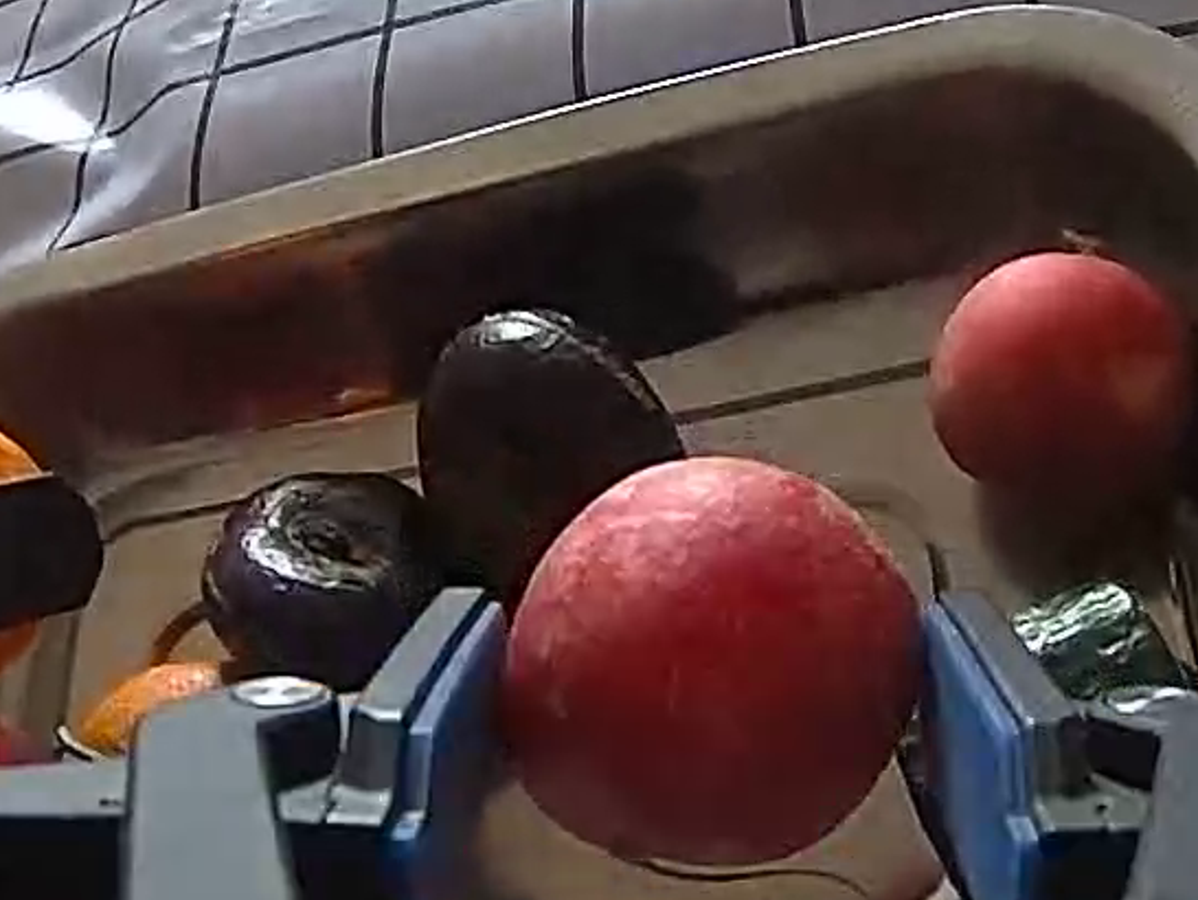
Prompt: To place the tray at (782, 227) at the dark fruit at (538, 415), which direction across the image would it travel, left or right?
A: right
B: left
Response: B

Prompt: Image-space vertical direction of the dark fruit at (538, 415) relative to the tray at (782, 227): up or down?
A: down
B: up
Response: A

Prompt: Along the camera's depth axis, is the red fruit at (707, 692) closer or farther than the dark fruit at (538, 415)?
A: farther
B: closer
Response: B

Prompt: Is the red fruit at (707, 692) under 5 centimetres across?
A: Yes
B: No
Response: A

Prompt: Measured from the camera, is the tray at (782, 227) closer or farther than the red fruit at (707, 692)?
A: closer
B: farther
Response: B

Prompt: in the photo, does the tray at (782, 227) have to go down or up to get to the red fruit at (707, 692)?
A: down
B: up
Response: A

